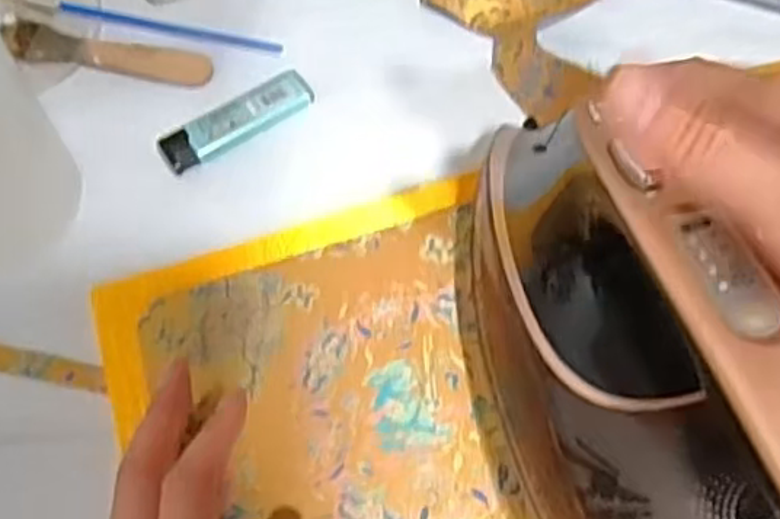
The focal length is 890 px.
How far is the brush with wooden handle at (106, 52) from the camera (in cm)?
45.7
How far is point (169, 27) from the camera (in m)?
0.472
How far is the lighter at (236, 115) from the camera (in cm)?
44.3
